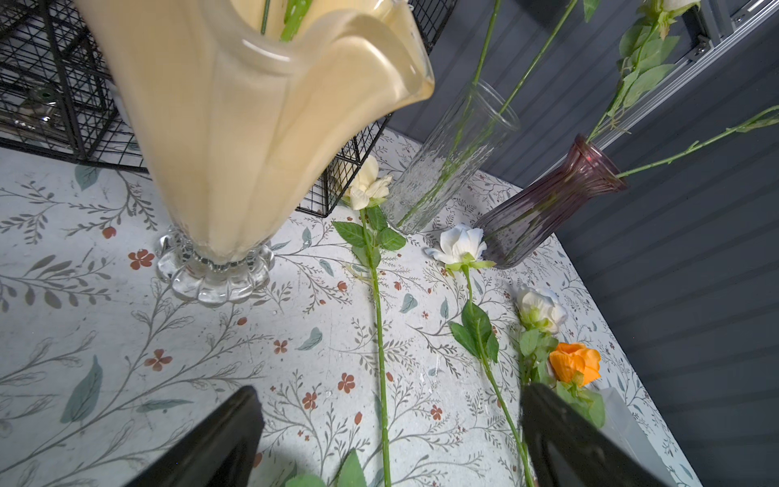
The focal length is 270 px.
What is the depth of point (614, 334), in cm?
63.6
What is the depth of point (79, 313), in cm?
18.5
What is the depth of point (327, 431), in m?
0.226
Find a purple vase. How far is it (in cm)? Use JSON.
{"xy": [544, 206], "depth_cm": 42.2}
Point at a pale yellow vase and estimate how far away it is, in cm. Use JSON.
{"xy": [235, 139], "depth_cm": 11.2}
